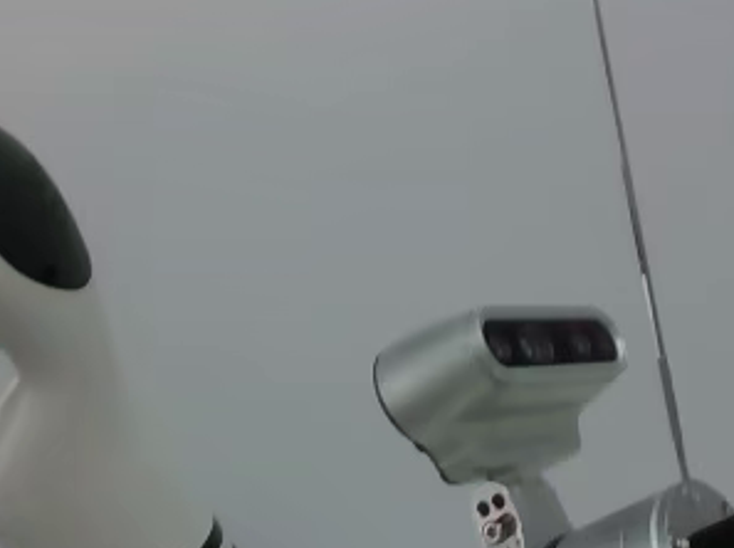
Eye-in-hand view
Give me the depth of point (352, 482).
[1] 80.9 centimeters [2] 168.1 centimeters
[1] 80.9 centimeters
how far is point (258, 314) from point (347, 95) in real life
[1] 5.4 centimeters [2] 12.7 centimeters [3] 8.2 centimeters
[2] 12.7 centimeters
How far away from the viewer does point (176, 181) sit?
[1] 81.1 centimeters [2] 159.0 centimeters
[1] 81.1 centimeters
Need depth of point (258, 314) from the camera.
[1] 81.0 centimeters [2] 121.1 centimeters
[1] 81.0 centimeters
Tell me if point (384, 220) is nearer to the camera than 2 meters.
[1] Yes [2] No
[1] Yes
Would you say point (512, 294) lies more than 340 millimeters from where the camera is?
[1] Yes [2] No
[1] Yes
